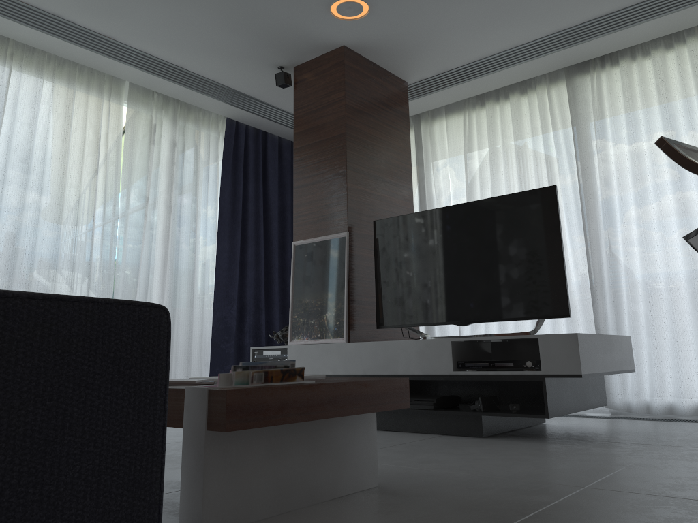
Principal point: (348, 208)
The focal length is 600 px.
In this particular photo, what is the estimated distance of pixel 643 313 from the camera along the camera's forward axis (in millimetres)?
4085

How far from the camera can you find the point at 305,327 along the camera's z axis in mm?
3952

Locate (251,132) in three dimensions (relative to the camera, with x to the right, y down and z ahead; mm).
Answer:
(-924, -713, 5687)

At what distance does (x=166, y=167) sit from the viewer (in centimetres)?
492

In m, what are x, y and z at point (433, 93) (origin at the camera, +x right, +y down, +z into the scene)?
(0.71, -0.96, 5.05)

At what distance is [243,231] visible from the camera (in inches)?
215

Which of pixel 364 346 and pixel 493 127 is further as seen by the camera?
pixel 493 127

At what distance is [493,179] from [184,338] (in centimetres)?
280

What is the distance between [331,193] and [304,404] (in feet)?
8.09

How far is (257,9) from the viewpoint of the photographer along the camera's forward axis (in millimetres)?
3781

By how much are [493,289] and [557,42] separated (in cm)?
197

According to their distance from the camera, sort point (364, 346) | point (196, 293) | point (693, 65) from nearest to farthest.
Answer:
point (364, 346)
point (693, 65)
point (196, 293)

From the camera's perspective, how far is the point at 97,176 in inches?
172

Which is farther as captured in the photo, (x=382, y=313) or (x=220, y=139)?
(x=220, y=139)

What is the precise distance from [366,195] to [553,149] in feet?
5.38

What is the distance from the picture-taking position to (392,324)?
12.3ft

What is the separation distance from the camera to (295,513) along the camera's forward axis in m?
1.65

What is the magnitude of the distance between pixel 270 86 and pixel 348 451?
3489 millimetres

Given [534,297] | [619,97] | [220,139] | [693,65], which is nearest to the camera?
[534,297]

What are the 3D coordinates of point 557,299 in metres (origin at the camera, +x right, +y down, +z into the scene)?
(1.08, 0.47, 3.11)

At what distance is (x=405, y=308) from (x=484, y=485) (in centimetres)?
177

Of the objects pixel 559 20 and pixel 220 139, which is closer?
pixel 559 20

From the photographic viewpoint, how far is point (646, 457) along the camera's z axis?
7.94ft
